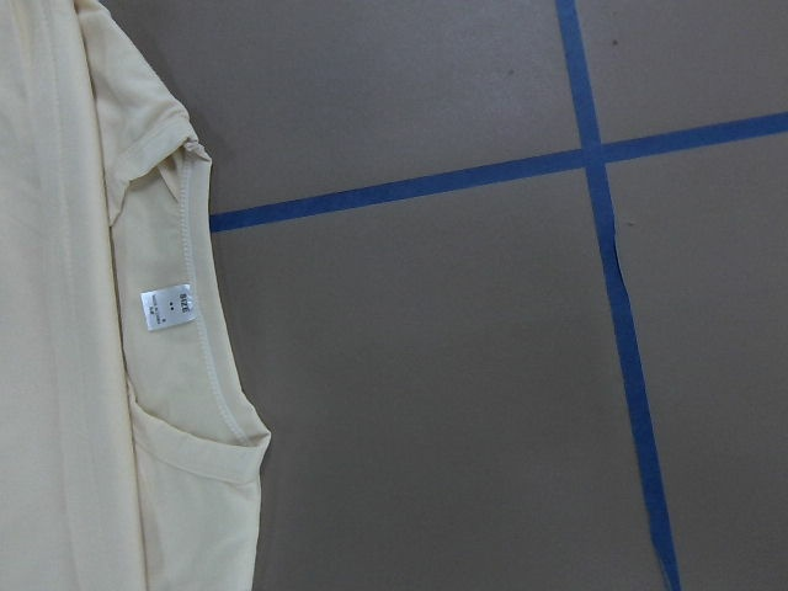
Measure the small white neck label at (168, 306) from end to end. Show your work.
True size ~ 2.7 cm
Edge pixels: (144, 311), (193, 302)
Apparent size = sqrt((193 - 144)**2 + (311 - 302)**2) = 50 px
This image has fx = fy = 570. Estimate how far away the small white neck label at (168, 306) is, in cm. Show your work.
Distance = focal length * true size / apparent size = 570 * 2.7 / 50 = 30.8 cm
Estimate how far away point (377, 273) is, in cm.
29.8
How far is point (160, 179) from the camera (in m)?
0.311
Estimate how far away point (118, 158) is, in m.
0.311
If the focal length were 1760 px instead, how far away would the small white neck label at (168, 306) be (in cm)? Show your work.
Distance = focal length * true size / apparent size = 1760 * 2.7 / 50 = 95.0 cm
